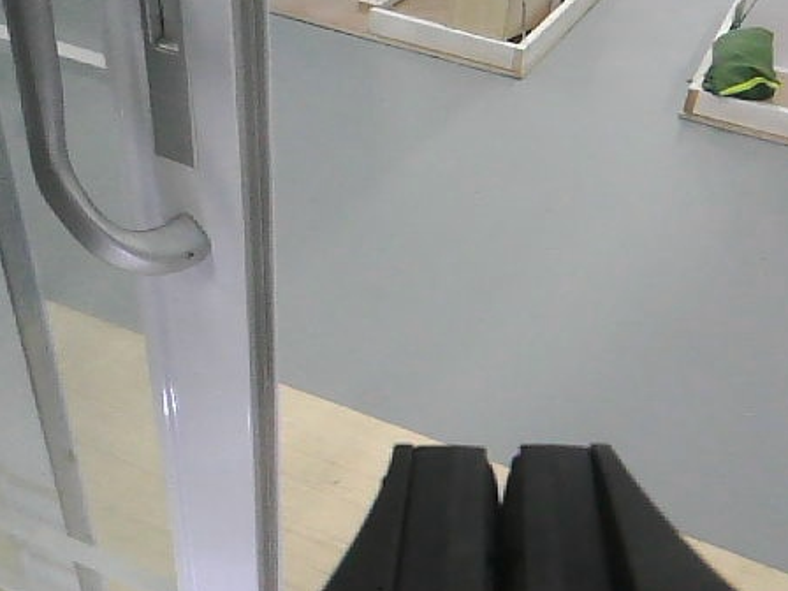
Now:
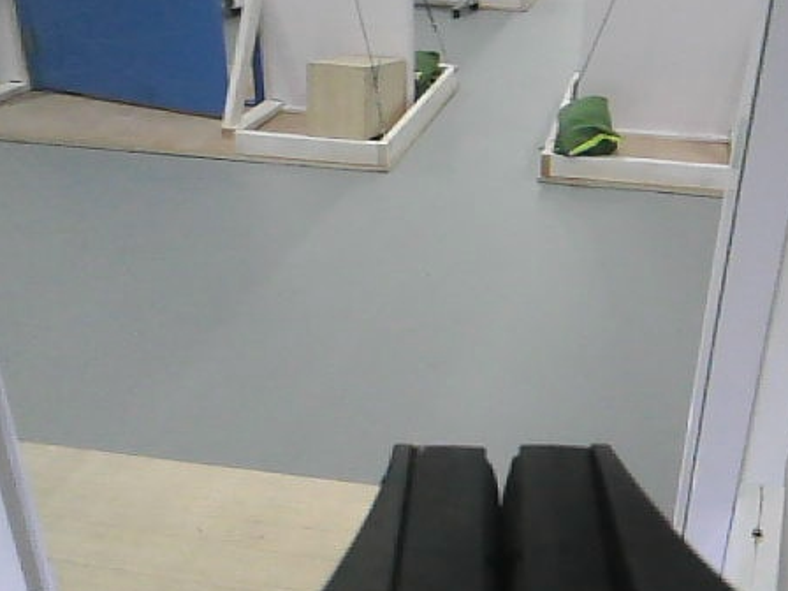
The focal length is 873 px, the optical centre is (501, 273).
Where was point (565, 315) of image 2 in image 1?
[683, 285]
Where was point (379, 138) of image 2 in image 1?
[517, 40]
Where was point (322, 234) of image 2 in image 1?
[443, 142]
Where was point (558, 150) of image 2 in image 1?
[707, 86]
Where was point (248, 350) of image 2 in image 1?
[350, 265]
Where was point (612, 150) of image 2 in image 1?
[768, 96]
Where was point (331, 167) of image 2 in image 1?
[463, 64]
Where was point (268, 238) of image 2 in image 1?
[387, 136]
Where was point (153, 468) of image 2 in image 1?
hidden
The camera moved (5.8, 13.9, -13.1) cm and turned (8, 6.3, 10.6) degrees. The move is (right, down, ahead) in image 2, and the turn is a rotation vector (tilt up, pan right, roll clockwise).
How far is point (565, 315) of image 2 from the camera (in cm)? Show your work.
Same point in image 1: (683, 285)
Lens distortion: small
With the camera's turn undone = (683, 285) rotated by (-8, -6.3, -10.6) degrees = (597, 381)
Disparity in y = 381 - 315 = 66 px
Pixels from centre = 381 - 273 = 108 px
Depth = (focal length * move down - pixels from centre * move ahead) / disparity = (873 * 13.9 - 108 * (-13.1)) / 66 = (12134.7 - (-1414.8)) / 66 = 13549.5 / 66 = 205.3 cm
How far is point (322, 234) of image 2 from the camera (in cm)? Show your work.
Same point in image 1: (443, 142)
Lens distortion: small
With the camera's turn undone = (443, 142) rotated by (-8, -6.3, -10.6) degrees = (335, 285)
Disparity in y = 285 - 234 = 51 px
Pixels from centre = 285 - 273 = 12 px
Depth = (focal length * move down - pixels from centre * move ahead) / disparity = (873 * 13.9 - 12 * (-13.1)) / 51 = (12134.7 - (-157.2)) / 51 = 12291.9 / 51 = 241.0 cm
